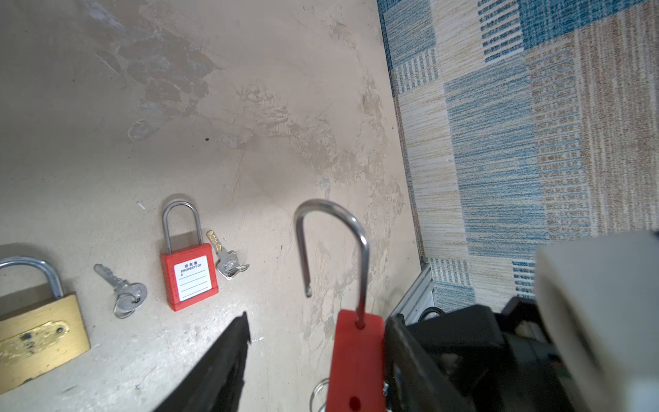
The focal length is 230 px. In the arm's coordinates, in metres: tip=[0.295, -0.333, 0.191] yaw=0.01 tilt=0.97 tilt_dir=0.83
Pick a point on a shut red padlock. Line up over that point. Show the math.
Shut red padlock: pixel (191, 278)
Spot straight below the gripper: (187, 287)
Gap right in the picture: about 0.002 m
Gap up in the picture: about 0.006 m
Picture right, in the arm's axes = (cos(yaw), sin(yaw)) = (cos(0.01), sin(0.01)) = (1.000, 0.010)
Picture up, in the arm's axes = (-sin(yaw), cos(yaw)) = (-0.010, 1.000)
Move = gap right * picture right + gap up * picture up = 0.002 * (1.000, 0.010) + 0.006 * (-0.010, 1.000) = (0.002, 0.006) m
Goal = tip + move = (0.295, -0.333) + (0.002, 0.006) = (0.297, -0.327) m
Length of the move = sqrt(0.002^2 + 0.006^2) = 0.006 m
Lined up before moving (within 0.02 m)? 0.006 < 0.02, so yes
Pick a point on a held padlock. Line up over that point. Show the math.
Held padlock: pixel (356, 359)
Spot straight below the gripper: (187, 287)
Gap right in the picture: about 0.012 m
Gap up in the picture: about -0.010 m
Picture right, in the arm's axes = (cos(yaw), sin(yaw)) = (cos(0.01), sin(0.01)) = (1.000, 0.010)
Picture up, in the arm's axes = (-sin(yaw), cos(yaw)) = (-0.010, 1.000)
Move = gap right * picture right + gap up * picture up = 0.012 * (1.000, 0.010) + (-0.010) * (-0.010, 1.000) = (0.012, -0.010) m
Goal = tip + move = (0.295, -0.333) + (0.012, -0.010) = (0.307, -0.343) m
Length of the move = sqrt(0.012^2 + (-0.010)^2) = 0.016 m
Lined up before moving (within 0.02 m)? 0.016 < 0.02, so yes
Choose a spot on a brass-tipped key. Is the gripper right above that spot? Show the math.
Brass-tipped key: pixel (225, 256)
Spot straight below the gripper: (187, 287)
Gap right in the picture: about 0.040 m
Gap up in the picture: about 0.022 m
Picture right, in the arm's axes = (cos(yaw), sin(yaw)) = (cos(0.01), sin(0.01)) = (1.000, 0.010)
Picture up, in the arm's axes = (-sin(yaw), cos(yaw)) = (-0.010, 1.000)
Move = gap right * picture right + gap up * picture up = 0.040 * (1.000, 0.010) + 0.022 * (-0.010, 1.000) = (0.040, 0.022) m
Goal = tip + move = (0.295, -0.333) + (0.040, 0.022) = (0.335, -0.311) m
Length of the move = sqrt(0.040^2 + 0.022^2) = 0.046 m
Lined up (within 0.02 m)? 0.046 >= 0.02, so no
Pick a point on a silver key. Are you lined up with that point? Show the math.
Silver key: pixel (121, 288)
Spot straight below the gripper: (187, 287)
Gap right in the picture: about -0.043 m
Gap up in the picture: about 0.001 m
Picture right, in the arm's axes = (cos(yaw), sin(yaw)) = (cos(0.01), sin(0.01)) = (1.000, 0.010)
Picture up, in the arm's axes = (-sin(yaw), cos(yaw)) = (-0.010, 1.000)
Move = gap right * picture right + gap up * picture up = -0.043 * (1.000, 0.010) + 0.001 * (-0.010, 1.000) = (-0.043, 0.001) m
Goal = tip + move = (0.295, -0.333) + (-0.043, 0.001) = (0.252, -0.332) m
Length of the move = sqrt((-0.043)^2 + 0.001^2) = 0.043 m
Lined up (within 0.02 m)? 0.043 >= 0.02, so no
